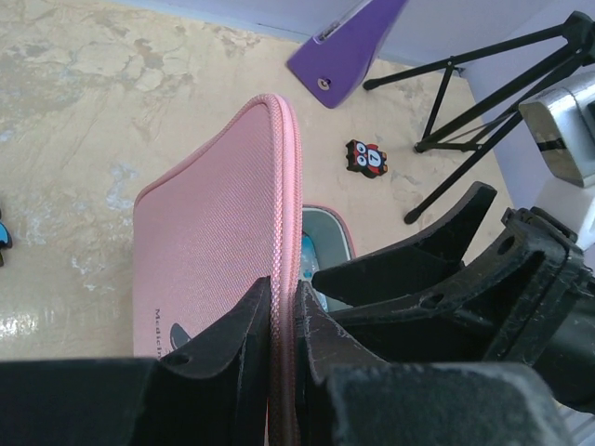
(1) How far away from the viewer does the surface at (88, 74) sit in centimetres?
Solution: 42.8 centimetres
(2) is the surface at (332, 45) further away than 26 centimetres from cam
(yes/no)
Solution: yes
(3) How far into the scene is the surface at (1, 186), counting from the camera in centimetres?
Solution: 35.3 centimetres
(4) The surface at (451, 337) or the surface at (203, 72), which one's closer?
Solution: the surface at (451, 337)
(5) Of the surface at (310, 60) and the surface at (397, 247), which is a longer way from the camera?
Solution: the surface at (310, 60)
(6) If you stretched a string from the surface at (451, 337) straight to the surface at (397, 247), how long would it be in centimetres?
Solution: 8.2 centimetres
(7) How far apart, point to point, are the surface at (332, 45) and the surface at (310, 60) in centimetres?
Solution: 4.4 centimetres
